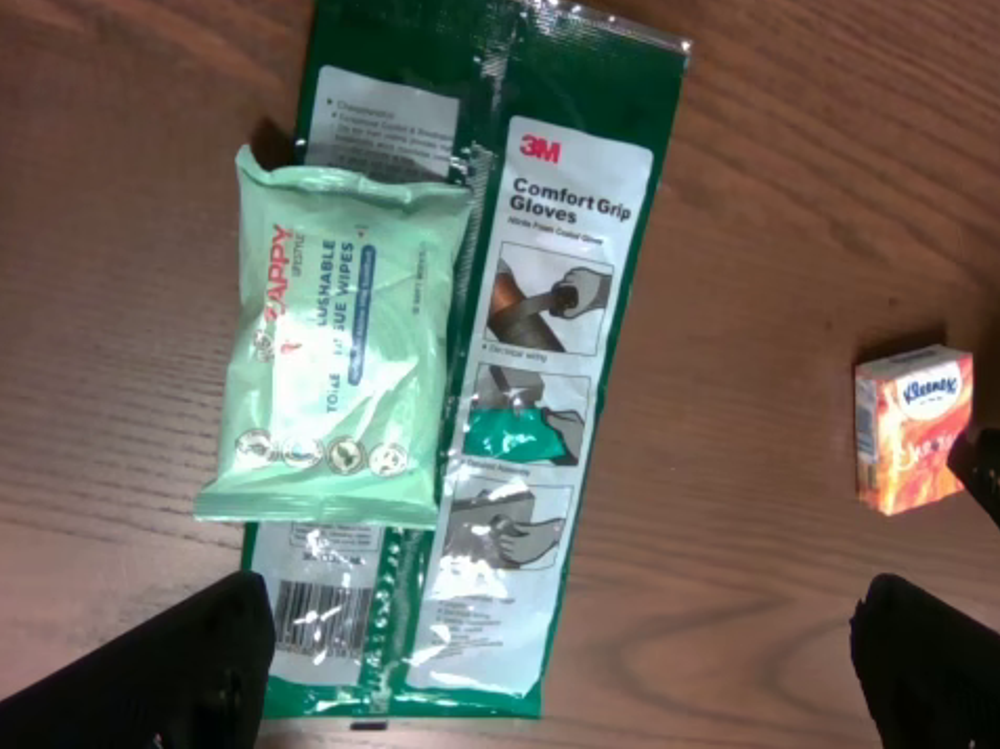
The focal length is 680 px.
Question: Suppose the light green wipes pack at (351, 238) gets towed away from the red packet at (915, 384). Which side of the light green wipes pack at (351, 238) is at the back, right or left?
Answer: right

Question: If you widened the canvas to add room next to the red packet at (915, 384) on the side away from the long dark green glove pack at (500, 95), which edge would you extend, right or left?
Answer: right

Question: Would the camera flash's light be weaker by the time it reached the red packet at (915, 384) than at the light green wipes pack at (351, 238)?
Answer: yes

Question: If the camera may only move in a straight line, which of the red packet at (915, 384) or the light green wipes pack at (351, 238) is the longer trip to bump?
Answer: the red packet

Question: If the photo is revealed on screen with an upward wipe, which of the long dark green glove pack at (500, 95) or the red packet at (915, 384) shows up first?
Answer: the red packet

